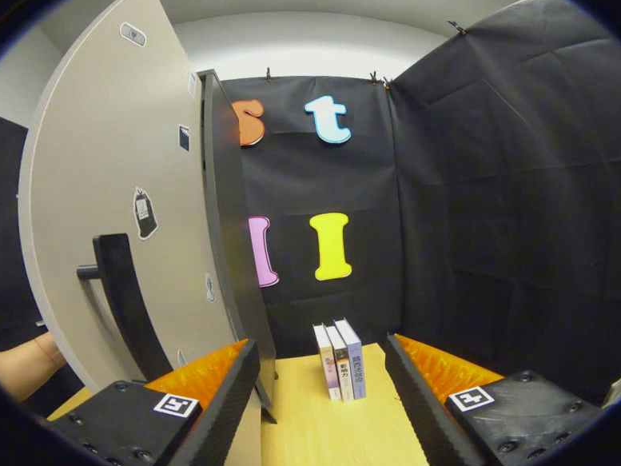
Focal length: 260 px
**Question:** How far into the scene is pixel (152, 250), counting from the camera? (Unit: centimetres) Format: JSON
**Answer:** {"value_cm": 20.7}

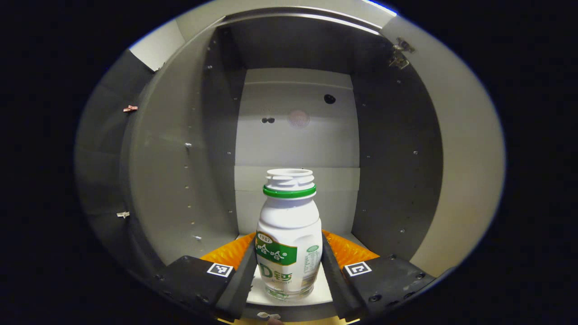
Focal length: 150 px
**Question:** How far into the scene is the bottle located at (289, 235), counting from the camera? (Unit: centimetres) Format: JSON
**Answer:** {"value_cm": 8.4}

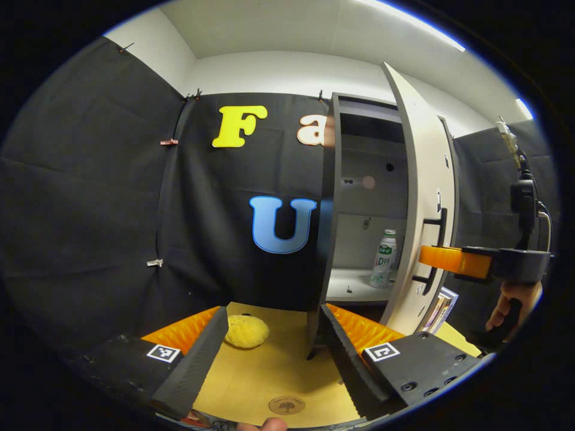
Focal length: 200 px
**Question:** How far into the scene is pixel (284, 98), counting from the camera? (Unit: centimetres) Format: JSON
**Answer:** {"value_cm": 95.2}

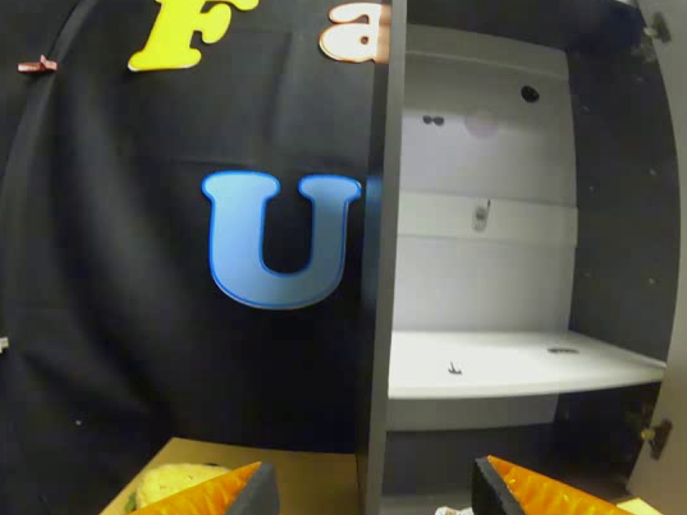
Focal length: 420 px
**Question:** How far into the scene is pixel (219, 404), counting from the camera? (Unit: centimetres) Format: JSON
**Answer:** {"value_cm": 77.6}

